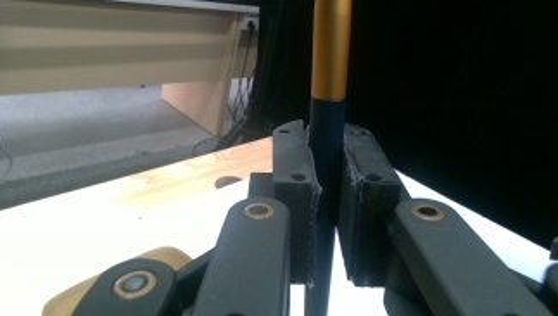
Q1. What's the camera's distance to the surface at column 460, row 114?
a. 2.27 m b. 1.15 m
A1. b

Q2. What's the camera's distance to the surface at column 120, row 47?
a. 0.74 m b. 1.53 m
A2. b

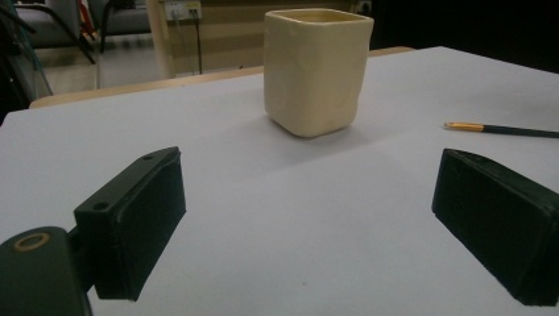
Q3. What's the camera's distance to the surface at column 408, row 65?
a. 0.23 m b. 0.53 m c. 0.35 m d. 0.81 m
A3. b

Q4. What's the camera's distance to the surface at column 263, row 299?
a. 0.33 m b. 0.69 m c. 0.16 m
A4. c

